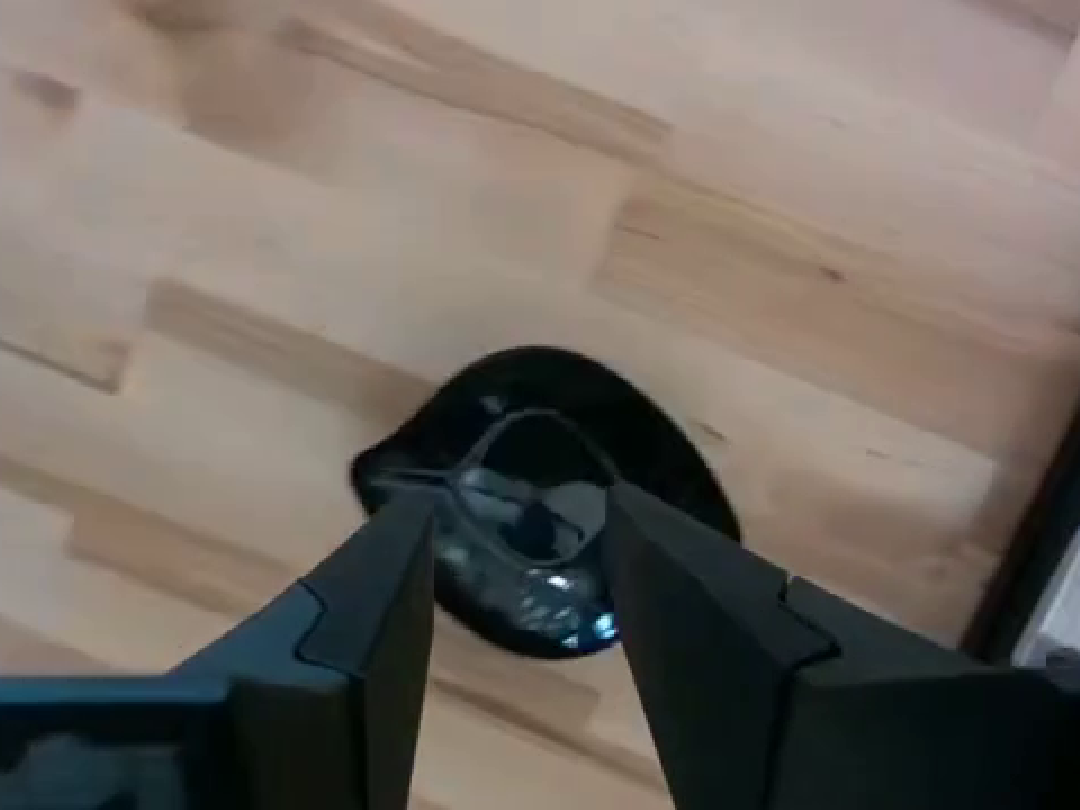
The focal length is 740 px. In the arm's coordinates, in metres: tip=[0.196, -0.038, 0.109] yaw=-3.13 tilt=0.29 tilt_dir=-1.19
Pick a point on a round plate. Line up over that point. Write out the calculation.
Round plate: pixel (536, 507)
Spot straight below the gripper: (542, 433)
Gap right in the image: about -0.001 m
Gap up in the image: about -0.023 m
Image right, in the arm's axes = (cos(yaw), sin(yaw)) = (cos(-3.13), sin(-3.13)) = (-1.000, -0.012)
Image up, in the arm's axes = (-sin(yaw), cos(yaw)) = (0.012, -1.000)
Move = gap right * image right + gap up * image up = -0.001 * (-1.000, -0.012) + (-0.023) * (0.012, -1.000) = (0.001, 0.023) m
New position = tip + move = (0.196, -0.038) + (0.001, 0.023) = (0.197, -0.015) m
Distance to move = sqrt(0.001^2 + 0.023^2) = 0.023 m
Already lined up (within 0.02 m)? 0.023 >= 0.02, so no
